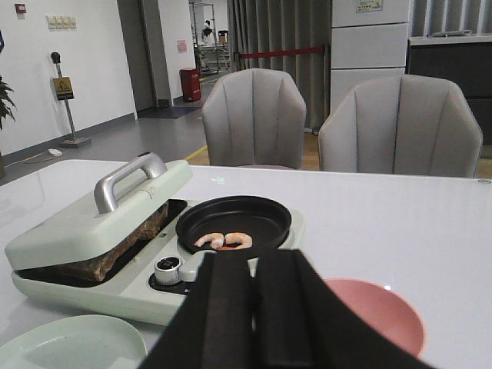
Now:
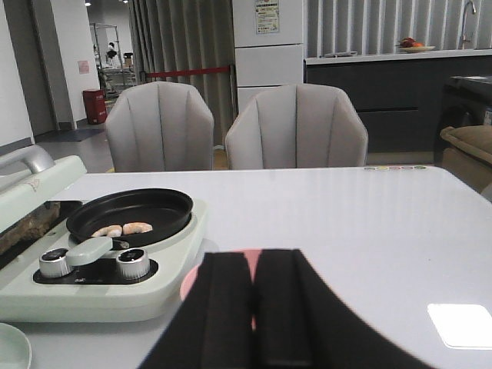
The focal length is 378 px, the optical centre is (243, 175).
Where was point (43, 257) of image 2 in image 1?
[158, 265]
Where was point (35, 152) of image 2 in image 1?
[151, 160]
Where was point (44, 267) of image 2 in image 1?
[159, 275]
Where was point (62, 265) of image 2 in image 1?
[174, 275]
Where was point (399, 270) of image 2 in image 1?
out of view
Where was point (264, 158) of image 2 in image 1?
[359, 157]
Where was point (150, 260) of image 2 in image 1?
hidden
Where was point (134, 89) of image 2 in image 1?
[230, 76]
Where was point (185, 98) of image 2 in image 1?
[279, 86]
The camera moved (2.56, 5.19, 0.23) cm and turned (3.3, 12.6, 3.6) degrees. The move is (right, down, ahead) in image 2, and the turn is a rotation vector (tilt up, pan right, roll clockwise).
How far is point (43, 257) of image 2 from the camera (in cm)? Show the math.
In image 1: (158, 265)
Lens distortion: small
Without the rotation = (158, 265) rotated by (-3.3, -12.6, -3.6) degrees = (70, 305)
Shift in y = 305 - 257 = 48 px
Pixels from centre = 305 - 175 = 130 px
Depth = (focal length * move down - pixels from centre * move ahead) / shift = (378 * 5.19 - 130 * 0.23) / 48 = (1961.82 - 29.9) / 48 = 1931.92 / 48 = 40.2 cm
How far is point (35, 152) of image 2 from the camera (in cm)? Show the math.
In image 1: (151, 160)
Lens distortion: small
Without the rotation = (151, 160) rotated by (-3.3, -12.6, -3.6) degrees = (56, 191)
Shift in y = 191 - 152 = 39 px
Pixels from centre = 191 - 175 = 16 px
Depth = (focal length * move down - pixels from centre * move ahead) / shift = (378 * 5.19 - 16 * 0.23) / 39 = (1961.82 - 3.68) / 39 = 1958.14 / 39 = 50.2 cm
